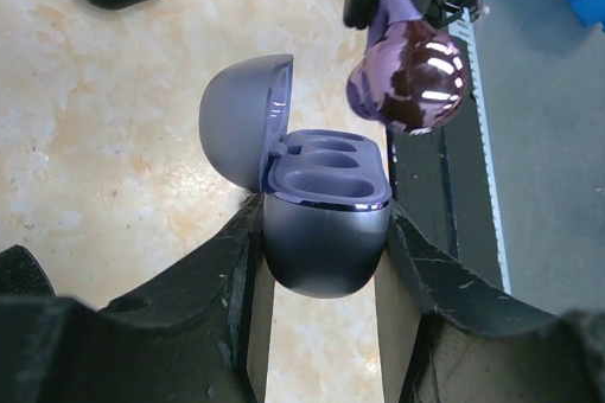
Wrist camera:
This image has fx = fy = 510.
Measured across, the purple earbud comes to 1.9 centimetres.
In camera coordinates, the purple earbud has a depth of 8.4 centimetres.
